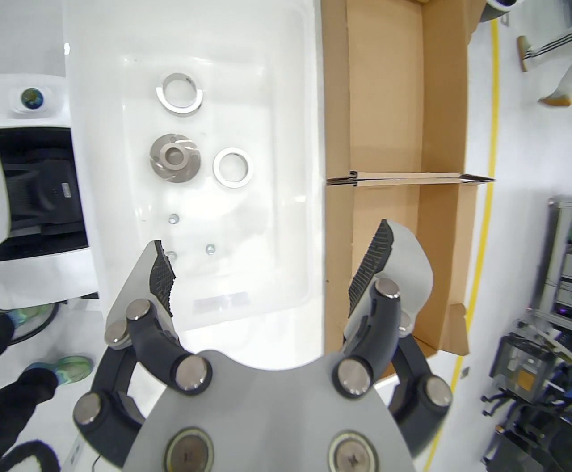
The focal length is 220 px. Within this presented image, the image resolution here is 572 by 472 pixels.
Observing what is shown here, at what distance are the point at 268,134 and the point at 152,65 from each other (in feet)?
0.496

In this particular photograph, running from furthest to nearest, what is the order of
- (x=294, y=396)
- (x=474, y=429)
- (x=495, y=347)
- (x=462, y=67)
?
1. (x=474, y=429)
2. (x=495, y=347)
3. (x=462, y=67)
4. (x=294, y=396)

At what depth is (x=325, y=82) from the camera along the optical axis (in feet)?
0.952

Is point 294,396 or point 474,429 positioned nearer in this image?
point 294,396

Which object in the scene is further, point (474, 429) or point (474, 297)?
point (474, 429)

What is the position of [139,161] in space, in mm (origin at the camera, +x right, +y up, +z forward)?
(-157, 77, 247)

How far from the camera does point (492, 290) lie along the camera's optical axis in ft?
5.605

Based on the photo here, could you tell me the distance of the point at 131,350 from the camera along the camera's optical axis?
0.079 m

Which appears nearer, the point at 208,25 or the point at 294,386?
the point at 294,386

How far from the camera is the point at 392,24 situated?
1.036 ft

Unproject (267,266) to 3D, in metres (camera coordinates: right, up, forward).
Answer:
(-0.012, -0.056, 0.314)

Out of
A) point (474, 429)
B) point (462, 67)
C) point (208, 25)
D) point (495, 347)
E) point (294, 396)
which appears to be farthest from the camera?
point (474, 429)

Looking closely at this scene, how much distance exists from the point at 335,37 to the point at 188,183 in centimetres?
25.8

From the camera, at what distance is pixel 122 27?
0.721 feet

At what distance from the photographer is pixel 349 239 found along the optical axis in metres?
0.277

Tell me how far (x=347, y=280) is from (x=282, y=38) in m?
0.332

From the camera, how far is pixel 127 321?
75 millimetres

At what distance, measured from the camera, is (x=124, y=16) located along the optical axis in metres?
0.218

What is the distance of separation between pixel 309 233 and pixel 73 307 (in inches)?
40.95

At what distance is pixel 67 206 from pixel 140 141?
1.550 ft

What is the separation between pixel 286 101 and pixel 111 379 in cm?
31.9

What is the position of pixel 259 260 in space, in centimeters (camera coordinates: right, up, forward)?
(-2.4, -4.7, 30.9)

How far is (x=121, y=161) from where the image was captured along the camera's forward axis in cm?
24.2
